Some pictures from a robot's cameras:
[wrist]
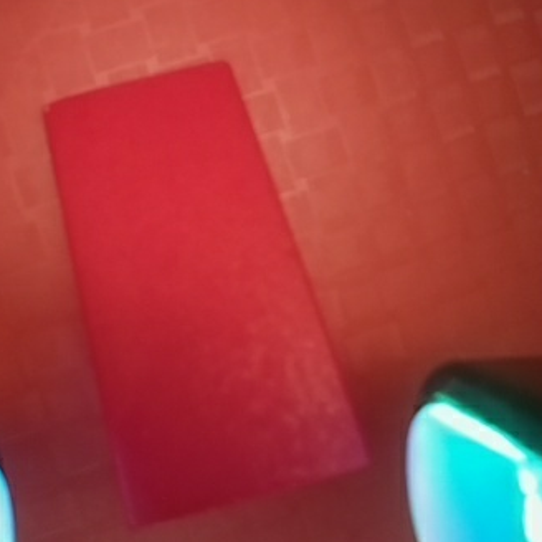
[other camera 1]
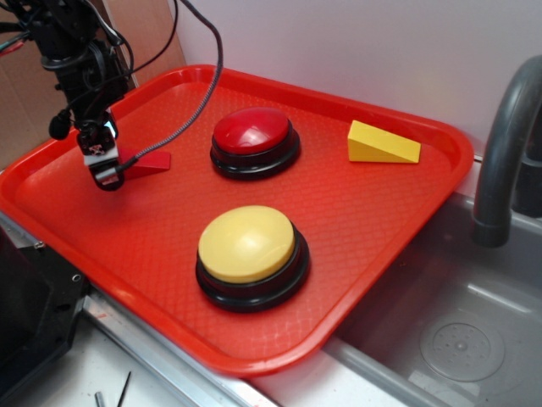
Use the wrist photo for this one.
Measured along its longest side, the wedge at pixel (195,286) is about 2.3 inches.
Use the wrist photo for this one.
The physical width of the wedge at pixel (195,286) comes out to 1.2 inches.
